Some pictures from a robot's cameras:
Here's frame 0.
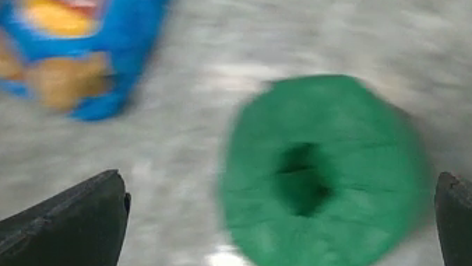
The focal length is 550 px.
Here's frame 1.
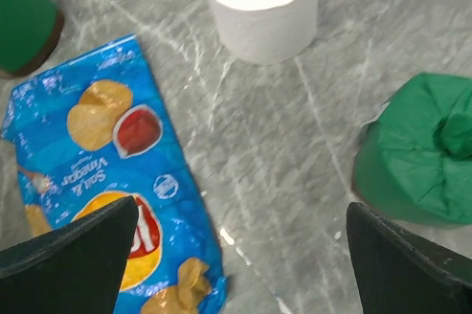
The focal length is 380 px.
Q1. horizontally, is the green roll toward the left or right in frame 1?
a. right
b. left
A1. a.

